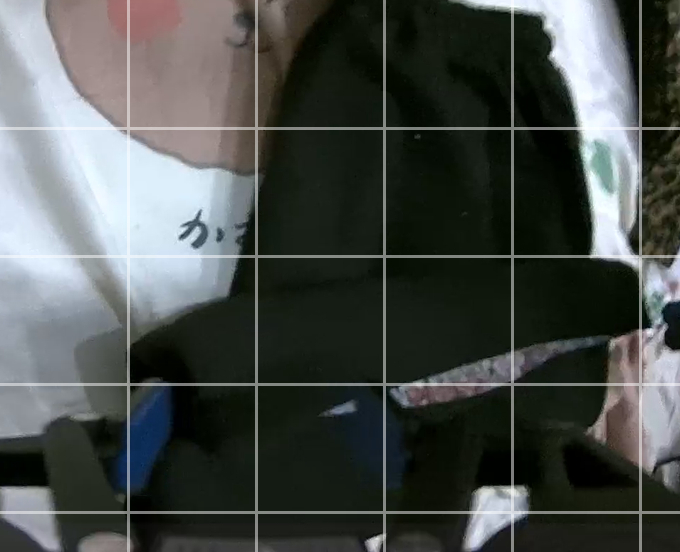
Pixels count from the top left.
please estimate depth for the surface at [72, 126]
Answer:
8.3 inches
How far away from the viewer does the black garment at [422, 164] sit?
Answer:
10.8 inches
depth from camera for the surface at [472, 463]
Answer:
3.4 inches
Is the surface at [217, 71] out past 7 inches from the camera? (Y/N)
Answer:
Y
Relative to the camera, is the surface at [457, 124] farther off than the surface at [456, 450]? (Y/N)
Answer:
Y
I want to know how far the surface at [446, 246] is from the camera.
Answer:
11.4 inches
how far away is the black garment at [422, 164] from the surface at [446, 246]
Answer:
1.9 inches
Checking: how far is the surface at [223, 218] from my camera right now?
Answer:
10.0 inches
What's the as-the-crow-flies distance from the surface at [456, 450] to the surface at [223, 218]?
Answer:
7.6 inches
